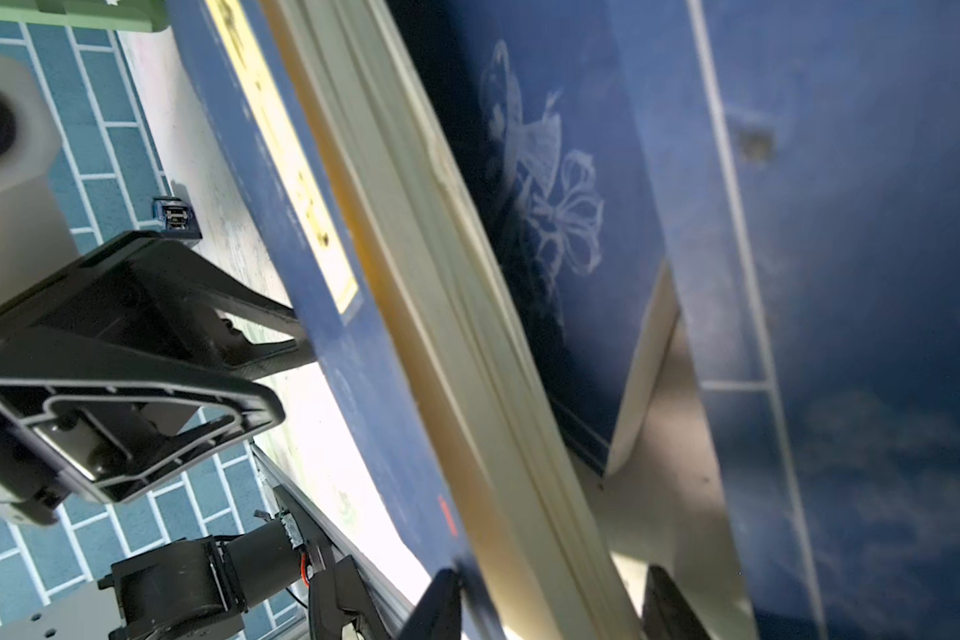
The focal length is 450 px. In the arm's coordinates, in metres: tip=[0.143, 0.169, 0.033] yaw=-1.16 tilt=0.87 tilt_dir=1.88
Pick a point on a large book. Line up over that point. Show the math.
Large book: at (297, 59)
Where the gripper would land: (537, 591)
Error right in the picture: about -0.030 m
Error up in the picture: about 0.093 m
Picture right, in the arm's axes = (cos(yaw), sin(yaw)) = (cos(-1.16), sin(-1.16)) = (0.399, -0.917)
Picture up, in the arm's axes = (-sin(yaw), cos(yaw)) = (0.917, 0.399)
Move = error right * picture right + error up * picture up = -0.030 * (0.399, -0.917) + 0.093 * (0.917, 0.399) = (0.073, 0.065) m
Goal = tip + move = (0.143, 0.169) + (0.073, 0.065) = (0.216, 0.234) m
Distance to move = sqrt(0.073^2 + 0.065^2) = 0.098 m
Lined up before the move (within 0.02 m)? 0.098 >= 0.02, so no
